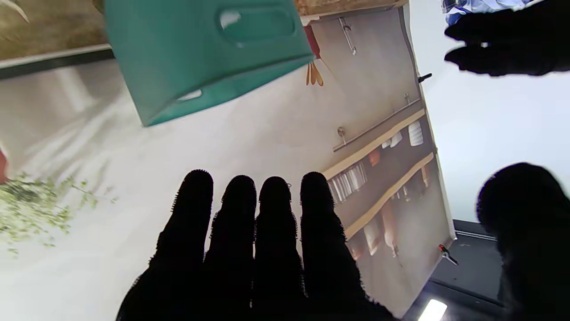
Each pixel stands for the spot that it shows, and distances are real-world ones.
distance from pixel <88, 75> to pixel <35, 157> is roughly 6.4in
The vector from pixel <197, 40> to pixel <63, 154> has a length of 15.5in.
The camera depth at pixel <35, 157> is 15.5in.
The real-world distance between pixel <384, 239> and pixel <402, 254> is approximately 5.8in.
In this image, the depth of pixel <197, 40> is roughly 7.3in.
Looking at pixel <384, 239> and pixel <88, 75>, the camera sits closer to pixel <88, 75>.
